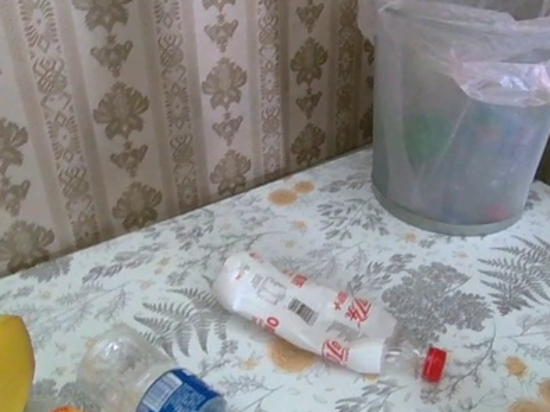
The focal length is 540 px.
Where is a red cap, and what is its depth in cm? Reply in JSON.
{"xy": [435, 365], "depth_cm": 48.7}
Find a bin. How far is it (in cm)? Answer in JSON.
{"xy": [472, 117], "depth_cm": 59.4}
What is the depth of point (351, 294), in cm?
59.9
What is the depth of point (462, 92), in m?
0.576
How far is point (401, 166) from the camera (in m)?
0.679
